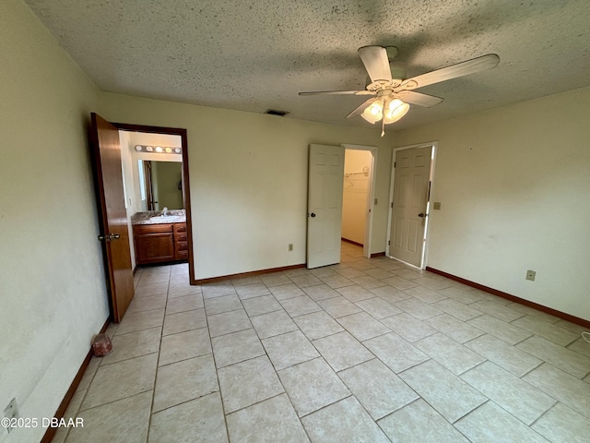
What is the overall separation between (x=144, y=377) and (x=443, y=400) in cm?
205

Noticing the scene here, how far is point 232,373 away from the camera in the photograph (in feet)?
5.62

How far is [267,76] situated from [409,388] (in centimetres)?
271

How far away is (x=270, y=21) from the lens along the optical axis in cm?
142

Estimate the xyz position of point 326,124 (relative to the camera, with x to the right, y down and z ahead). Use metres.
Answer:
(0.51, -1.55, 3.72)

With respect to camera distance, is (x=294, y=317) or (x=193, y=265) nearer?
(x=294, y=317)

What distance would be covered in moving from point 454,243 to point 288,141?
113 inches

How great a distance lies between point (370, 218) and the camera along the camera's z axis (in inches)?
172

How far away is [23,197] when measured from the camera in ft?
3.93

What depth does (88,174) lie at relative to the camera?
2.08 m

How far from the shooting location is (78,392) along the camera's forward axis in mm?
1535

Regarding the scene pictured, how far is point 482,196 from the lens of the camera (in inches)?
120

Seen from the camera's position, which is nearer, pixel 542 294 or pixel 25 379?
pixel 25 379

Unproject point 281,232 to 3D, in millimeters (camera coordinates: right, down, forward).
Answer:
(-209, 166, 3648)

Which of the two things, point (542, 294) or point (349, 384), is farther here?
point (542, 294)

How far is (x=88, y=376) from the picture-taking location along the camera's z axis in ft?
5.48

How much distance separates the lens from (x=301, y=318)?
94.9 inches

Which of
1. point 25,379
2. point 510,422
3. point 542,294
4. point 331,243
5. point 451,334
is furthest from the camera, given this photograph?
point 331,243

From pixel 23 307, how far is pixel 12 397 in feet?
1.24

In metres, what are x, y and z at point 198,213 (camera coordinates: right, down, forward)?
(-1.27, -0.10, 3.08)

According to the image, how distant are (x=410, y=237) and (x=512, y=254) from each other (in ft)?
4.52

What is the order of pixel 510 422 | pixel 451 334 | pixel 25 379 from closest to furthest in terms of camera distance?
1. pixel 25 379
2. pixel 510 422
3. pixel 451 334

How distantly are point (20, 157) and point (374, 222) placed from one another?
436 centimetres
